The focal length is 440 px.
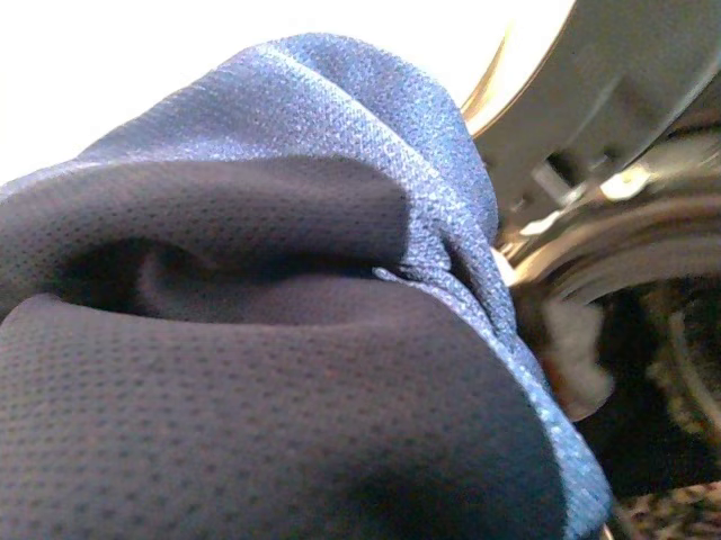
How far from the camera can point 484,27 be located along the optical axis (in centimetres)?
17.2

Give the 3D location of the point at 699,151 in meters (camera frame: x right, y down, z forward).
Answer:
(0.163, -0.059, 0.208)

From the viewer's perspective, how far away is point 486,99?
0.201 meters

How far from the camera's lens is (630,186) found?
0.772ft

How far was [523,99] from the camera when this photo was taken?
0.192 metres

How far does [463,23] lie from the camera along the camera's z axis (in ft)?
0.561

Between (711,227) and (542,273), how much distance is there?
0.327ft

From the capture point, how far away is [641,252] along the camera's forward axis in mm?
245

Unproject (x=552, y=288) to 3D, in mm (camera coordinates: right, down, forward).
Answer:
(131, 10, 296)

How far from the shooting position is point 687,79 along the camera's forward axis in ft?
0.519

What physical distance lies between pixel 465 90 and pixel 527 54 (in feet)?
0.099

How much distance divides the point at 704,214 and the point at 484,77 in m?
0.132

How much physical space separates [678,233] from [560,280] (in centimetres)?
7.6

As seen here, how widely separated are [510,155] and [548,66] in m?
0.049

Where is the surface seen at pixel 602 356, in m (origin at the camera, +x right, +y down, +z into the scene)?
(0.168, 0.056, 0.301)

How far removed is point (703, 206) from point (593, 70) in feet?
0.338

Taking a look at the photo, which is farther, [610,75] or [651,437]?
[651,437]

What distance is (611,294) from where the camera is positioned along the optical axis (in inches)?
10.65

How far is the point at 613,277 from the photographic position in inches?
10.29

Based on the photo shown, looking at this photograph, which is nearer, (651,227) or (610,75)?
(610,75)
